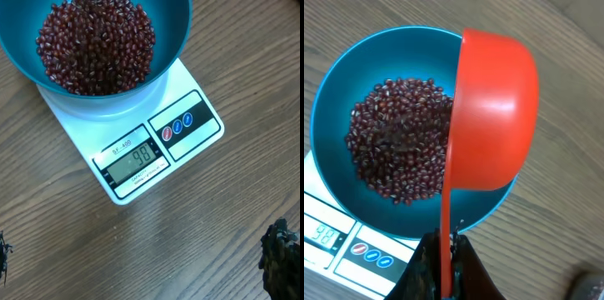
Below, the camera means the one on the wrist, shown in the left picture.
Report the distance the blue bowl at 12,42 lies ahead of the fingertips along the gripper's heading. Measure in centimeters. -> 17.9cm
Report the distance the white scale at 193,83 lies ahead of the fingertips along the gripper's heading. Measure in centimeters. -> 23.8cm
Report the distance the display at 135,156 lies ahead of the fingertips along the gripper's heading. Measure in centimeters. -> 19.1cm
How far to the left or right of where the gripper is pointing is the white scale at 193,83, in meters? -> Right 0.064m
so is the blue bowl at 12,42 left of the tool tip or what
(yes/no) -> Yes
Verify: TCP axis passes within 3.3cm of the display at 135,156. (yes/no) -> No
